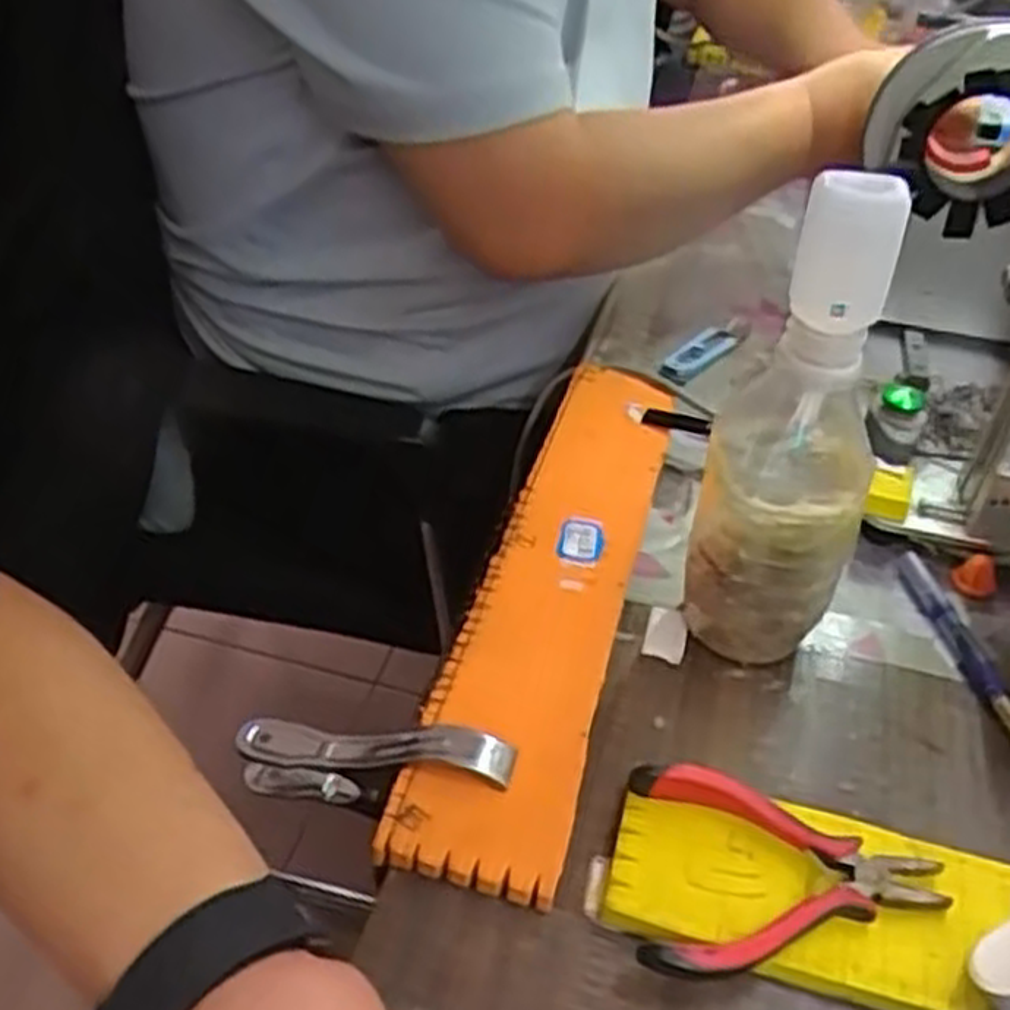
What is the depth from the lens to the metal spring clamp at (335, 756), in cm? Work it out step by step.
Edge pixels: (235, 749), (515, 761)
Actual size parallel to the image plane ≈ 11.5 cm
Size in pixels = sqrt((515 - 235)^2 + (761 - 749)^2) = 280 px
Focal length ≈ 1060 px
Depth = focal length * actual size / size in pixels = 1060 * 11.5 / 280 = 43.5 cm
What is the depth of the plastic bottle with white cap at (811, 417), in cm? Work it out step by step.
Edge pixels: (847, 169), (750, 665)
Actual size parallel to the image plane ≈ 21.2 cm
Size in pixels = sqrt((847 - 750)^2 + (665 - 169)^2) = 505 px
Depth = focal length * actual size / size in pixels = 1060 * 21.2 / 505 = 44.5 cm
